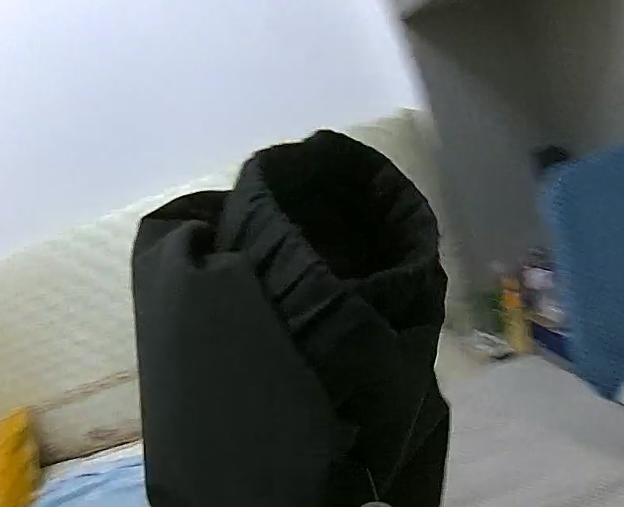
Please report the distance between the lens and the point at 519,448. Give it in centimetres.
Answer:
62.9 centimetres
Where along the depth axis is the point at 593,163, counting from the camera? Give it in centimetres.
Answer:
76.8 centimetres
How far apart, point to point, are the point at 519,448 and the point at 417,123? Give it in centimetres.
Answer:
79.1 centimetres
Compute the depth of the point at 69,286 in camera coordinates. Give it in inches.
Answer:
42.0 inches
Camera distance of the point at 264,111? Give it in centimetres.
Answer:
115.2 centimetres
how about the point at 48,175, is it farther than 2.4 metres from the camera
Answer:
no
